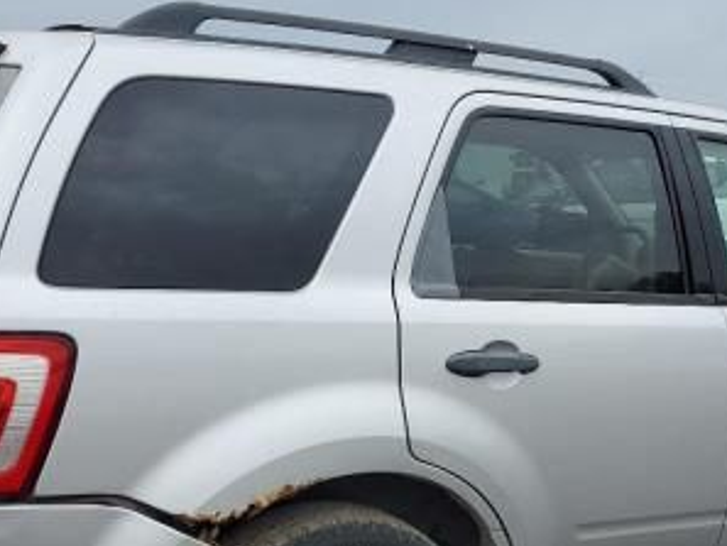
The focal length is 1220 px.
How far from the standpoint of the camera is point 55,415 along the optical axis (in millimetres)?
2368

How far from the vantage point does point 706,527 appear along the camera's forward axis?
124 inches

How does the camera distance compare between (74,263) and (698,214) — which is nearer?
(74,263)

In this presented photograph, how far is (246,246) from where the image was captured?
262cm

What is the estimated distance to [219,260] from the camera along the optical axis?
2.59 metres

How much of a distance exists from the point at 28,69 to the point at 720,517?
2.04 metres

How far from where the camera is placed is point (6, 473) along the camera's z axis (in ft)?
7.71

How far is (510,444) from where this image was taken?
9.15ft

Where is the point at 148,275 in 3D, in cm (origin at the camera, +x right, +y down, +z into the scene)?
(-43, 1, 251)

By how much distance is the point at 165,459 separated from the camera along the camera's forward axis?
2.45 metres

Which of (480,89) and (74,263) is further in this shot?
(480,89)

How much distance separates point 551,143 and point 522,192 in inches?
6.7

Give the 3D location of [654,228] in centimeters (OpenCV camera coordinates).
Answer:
(78, -12, 322)

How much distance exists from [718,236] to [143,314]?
1.65 meters

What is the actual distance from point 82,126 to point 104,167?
3.7 inches

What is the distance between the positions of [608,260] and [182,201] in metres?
1.14

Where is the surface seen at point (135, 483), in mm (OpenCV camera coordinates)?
(-446, 416, 2425)

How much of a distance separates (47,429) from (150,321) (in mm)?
284

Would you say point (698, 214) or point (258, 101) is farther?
point (698, 214)

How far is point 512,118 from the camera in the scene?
3060 millimetres

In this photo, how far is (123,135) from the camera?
2.58 metres
